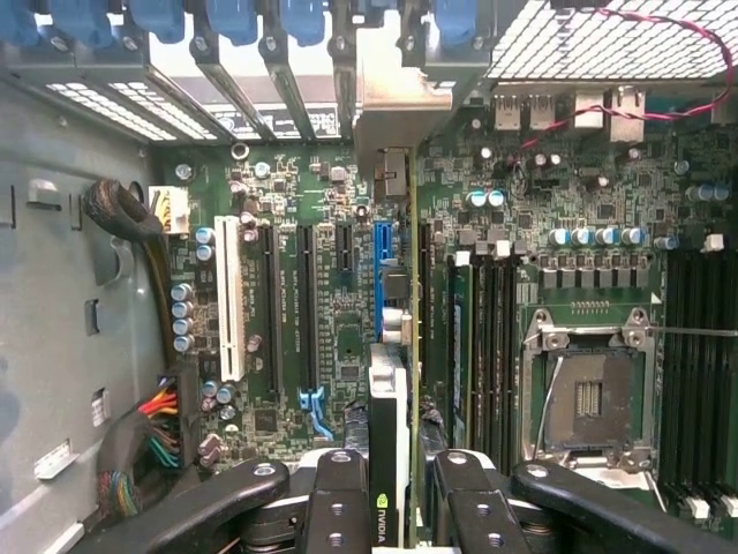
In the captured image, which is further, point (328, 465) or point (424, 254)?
point (424, 254)

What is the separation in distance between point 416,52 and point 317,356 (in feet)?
0.530

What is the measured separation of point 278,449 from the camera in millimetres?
254

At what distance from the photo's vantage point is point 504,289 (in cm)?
24.7

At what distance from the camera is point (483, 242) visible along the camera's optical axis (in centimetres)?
23.0

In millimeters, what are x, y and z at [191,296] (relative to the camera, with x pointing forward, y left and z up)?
(244, 95, -7)

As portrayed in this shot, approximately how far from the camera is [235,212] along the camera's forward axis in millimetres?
243

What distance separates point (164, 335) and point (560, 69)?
0.232 m

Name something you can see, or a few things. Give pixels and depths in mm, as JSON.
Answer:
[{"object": "empty CPU socket", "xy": [588, 398], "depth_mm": 255}, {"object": "gpu", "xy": [391, 440], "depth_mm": 129}, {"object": "motherboard", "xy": [300, 322], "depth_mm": 247}]

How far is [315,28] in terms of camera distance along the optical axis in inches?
4.90

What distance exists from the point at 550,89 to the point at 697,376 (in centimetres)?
18.2

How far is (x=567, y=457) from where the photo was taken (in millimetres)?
256

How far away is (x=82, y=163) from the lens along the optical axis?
0.180m

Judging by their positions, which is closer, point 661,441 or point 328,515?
point 328,515

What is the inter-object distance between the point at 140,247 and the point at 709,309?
30.7 centimetres

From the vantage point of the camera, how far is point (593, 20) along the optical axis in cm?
14.9

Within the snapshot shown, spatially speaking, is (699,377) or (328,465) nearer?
(328,465)

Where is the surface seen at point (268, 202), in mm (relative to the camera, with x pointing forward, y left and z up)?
(242, 53, 42)
